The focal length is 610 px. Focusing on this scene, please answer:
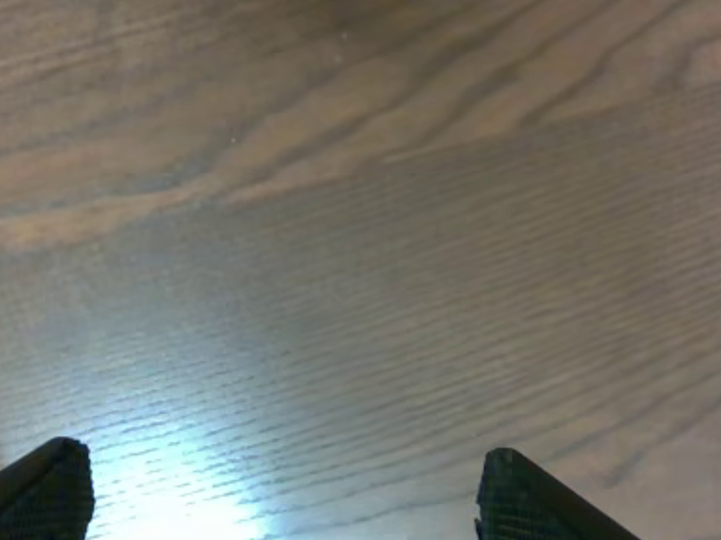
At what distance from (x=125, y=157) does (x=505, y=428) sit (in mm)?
221

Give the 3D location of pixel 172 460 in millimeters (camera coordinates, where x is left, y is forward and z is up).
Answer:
(90, 282, -91)

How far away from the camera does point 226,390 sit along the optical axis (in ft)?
0.93

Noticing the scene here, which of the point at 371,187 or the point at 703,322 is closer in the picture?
the point at 371,187

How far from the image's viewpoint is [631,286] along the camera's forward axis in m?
0.31

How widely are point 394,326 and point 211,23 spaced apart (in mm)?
162

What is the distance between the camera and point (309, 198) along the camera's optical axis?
28.2 centimetres

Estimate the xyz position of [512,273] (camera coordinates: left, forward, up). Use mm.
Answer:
(-70, 299, -2)

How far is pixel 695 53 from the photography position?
0.995 feet

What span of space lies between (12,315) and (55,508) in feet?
0.71

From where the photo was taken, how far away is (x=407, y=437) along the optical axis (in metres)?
0.30

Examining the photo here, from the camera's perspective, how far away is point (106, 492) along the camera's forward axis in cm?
27.9

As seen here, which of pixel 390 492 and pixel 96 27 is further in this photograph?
pixel 390 492

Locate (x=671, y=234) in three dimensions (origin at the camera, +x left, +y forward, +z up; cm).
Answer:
(-14.5, 30.9, 1.7)

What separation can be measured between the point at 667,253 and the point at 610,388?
0.229 feet

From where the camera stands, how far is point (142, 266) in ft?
0.89

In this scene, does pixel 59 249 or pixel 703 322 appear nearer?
pixel 59 249

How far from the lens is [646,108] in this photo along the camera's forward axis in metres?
0.30

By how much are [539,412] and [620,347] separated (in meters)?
0.05

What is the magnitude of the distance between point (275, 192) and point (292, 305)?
0.174ft

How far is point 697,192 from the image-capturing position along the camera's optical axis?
12.18 inches
